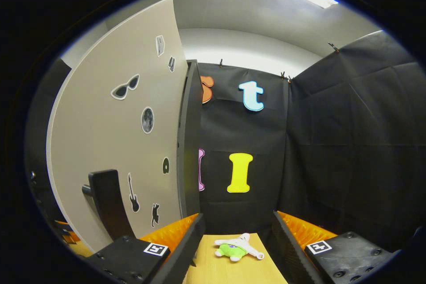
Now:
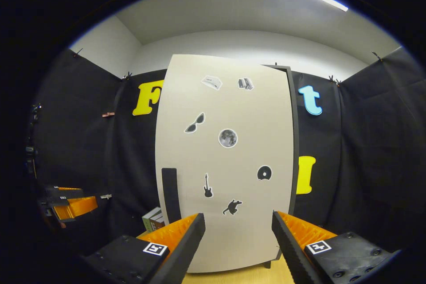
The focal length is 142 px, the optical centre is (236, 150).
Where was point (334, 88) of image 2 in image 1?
[283, 85]
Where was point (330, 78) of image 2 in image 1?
[281, 74]
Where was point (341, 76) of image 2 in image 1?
[294, 72]
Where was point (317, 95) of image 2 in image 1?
[260, 91]
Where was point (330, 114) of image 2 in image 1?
[274, 110]
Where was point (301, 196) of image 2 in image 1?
[237, 195]
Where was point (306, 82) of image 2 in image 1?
[250, 78]
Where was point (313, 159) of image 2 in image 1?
[250, 157]
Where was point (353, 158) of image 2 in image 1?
[297, 157]
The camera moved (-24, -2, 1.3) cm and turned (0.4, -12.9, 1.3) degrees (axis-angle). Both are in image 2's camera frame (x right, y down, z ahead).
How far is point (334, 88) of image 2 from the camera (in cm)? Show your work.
Same point in image 1: (283, 85)
Lens distortion: too large to triangulate
Depth ≈ 89.8 cm
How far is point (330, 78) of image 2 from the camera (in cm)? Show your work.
Same point in image 1: (281, 74)
Lens distortion: too large to triangulate
Depth ≈ 90.1 cm
